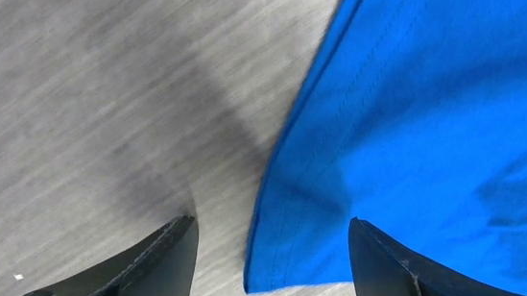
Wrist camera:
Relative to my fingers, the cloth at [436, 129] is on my right.
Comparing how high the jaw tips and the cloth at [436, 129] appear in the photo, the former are lower.
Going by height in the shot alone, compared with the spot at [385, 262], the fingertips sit higher.
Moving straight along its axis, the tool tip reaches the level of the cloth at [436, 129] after 2.0 cm.
